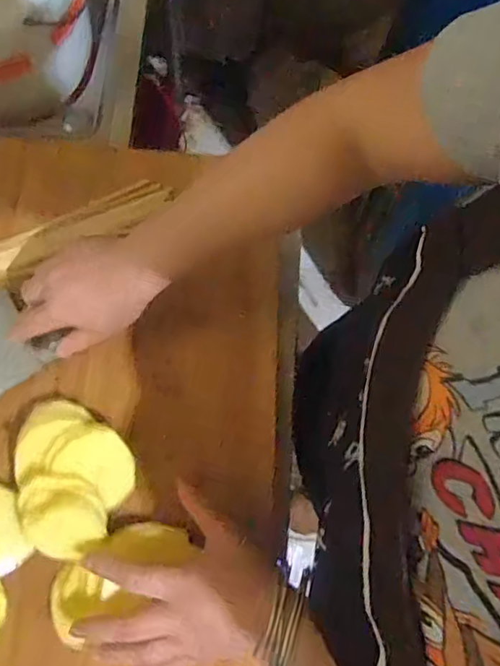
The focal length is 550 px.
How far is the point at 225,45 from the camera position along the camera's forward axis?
132.8cm

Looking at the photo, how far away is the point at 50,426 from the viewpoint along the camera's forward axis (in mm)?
485

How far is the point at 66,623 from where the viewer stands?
0.475 m

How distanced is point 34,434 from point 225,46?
121.0 cm

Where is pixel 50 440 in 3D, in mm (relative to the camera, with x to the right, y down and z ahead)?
(-167, 78, 481)

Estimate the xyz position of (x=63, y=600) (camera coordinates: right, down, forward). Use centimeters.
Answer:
(-14.9, 19.7, 48.5)

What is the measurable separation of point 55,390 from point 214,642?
0.230m

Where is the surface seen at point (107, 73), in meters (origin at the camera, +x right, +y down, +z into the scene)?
(-0.213, -0.393, 0.734)

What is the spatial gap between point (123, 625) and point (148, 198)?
0.356 meters

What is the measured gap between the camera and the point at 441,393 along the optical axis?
24.4 cm

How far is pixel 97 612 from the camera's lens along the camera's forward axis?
46.7 cm

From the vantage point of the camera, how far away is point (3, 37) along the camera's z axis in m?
0.597

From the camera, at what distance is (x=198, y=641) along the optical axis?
44.8 centimetres

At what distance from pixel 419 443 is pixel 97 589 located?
326 mm

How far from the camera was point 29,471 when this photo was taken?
18.90 inches

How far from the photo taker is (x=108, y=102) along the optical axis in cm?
74.8
